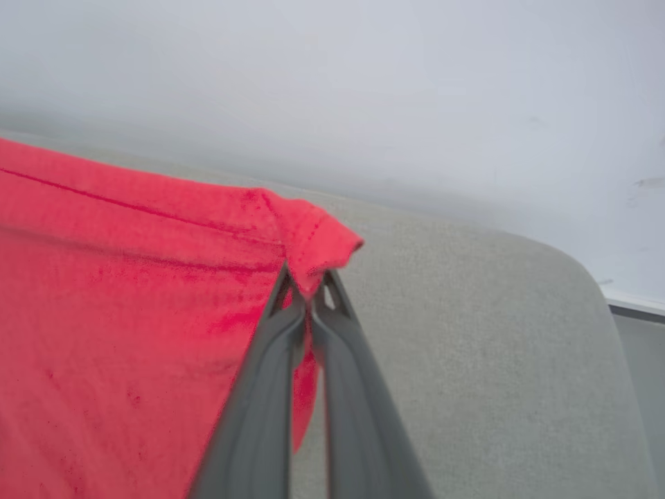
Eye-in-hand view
Input: What distance separates pixel [584, 50] from the camera? Answer in centimeters.
Output: 38
Input: From this vantage point, how far off is pixel [584, 164]? Answer in centimeters.
Output: 50
Input: From the camera's point of view, is pixel [373, 42] more than 20 cm away?
Output: yes
Input: How far is pixel [121, 51] from me, looking through this camera? Answer in centimeters.
Output: 43
Input: So how far away from us is pixel [340, 37] in this picture? Answer in centimeters.
Output: 40
Input: Where along the depth axis is pixel [577, 274], counting from the camera? Answer in centimeters.
Output: 45
Input: Depth of pixel [560, 57] from the viewer? Answer in centimeters.
Output: 39
Input: how far away is pixel [584, 164] from pixel [577, 274]
Answer in centimeters.
Output: 16
